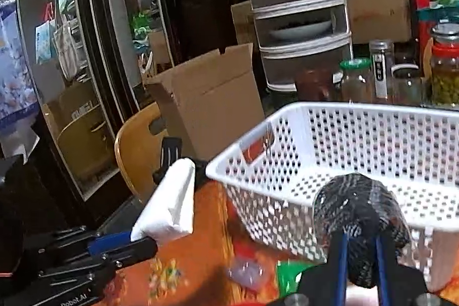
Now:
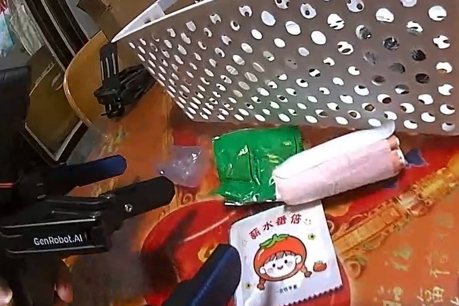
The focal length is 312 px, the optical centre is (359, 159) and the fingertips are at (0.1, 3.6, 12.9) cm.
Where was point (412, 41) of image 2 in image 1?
[412, 249]
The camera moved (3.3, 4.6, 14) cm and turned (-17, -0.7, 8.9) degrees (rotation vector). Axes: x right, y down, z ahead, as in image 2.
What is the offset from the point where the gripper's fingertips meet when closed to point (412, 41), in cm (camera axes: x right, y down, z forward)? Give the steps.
Same point in image 1: (412, 249)
Lens distortion: too large to triangulate
Depth by eye: about 13.4 cm
Right of the camera: about 2.4 cm
Down from the camera: about -5.4 cm
From the fingertips = (right, down, depth) - fingertips = (2.4, -5.4, 13.4) - (0.1, 3.6, 12.9) = (2.3, -9.0, 0.5) cm
Between the fingers? no
